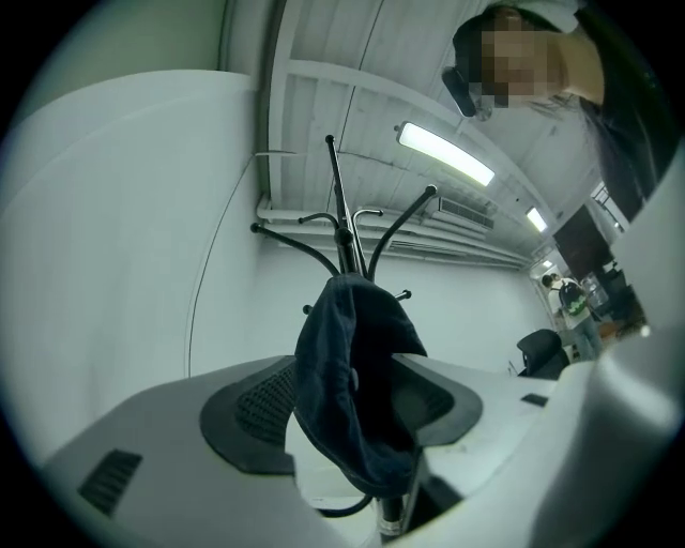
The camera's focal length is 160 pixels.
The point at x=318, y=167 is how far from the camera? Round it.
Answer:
1.4 m.
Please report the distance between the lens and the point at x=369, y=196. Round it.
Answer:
1.8 m.
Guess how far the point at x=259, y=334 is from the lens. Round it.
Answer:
1.3 m.
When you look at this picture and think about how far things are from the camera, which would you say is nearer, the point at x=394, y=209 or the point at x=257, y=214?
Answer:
The point at x=257, y=214.
